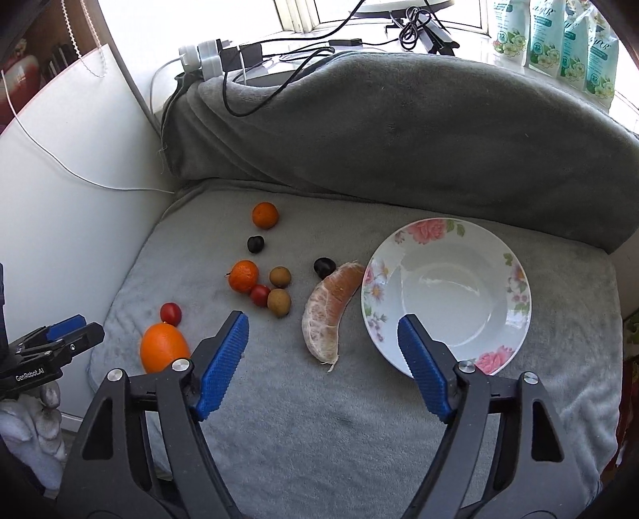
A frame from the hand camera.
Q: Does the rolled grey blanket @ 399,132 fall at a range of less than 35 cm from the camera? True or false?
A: True.
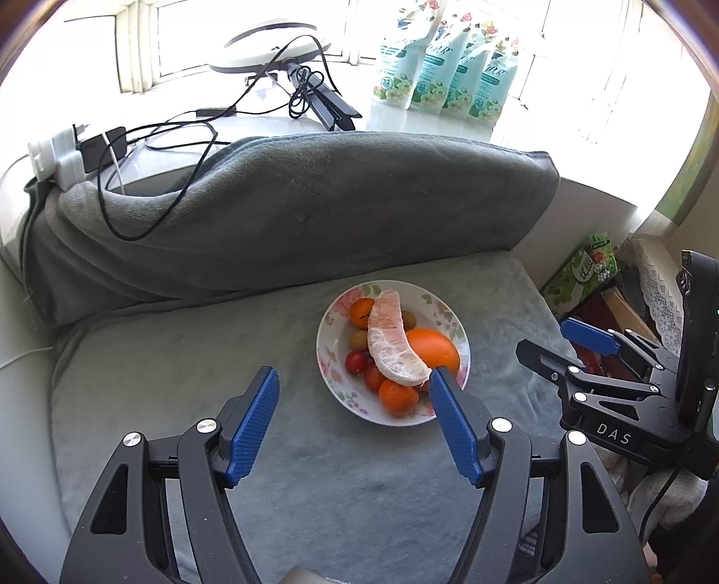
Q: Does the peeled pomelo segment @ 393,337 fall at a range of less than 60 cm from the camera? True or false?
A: True.
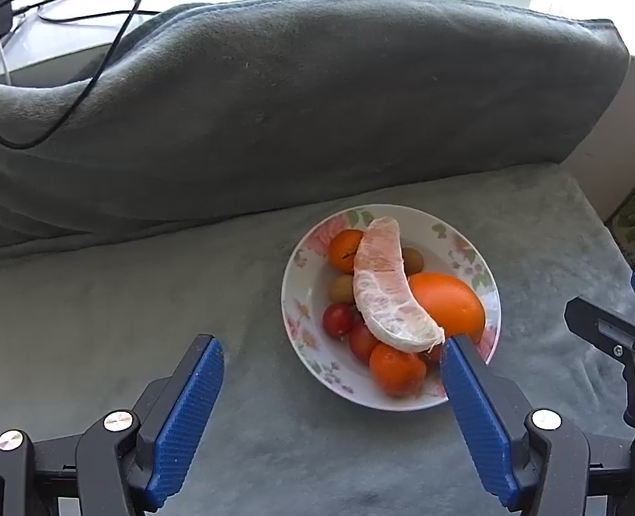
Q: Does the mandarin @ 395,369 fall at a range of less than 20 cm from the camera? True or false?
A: False.
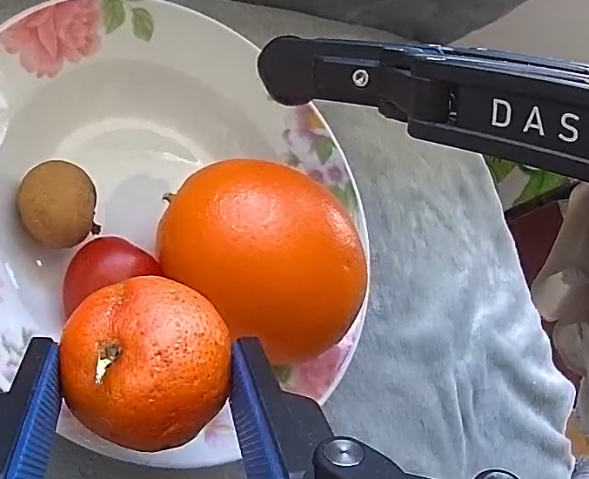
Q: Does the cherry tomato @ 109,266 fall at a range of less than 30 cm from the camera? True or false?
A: True.
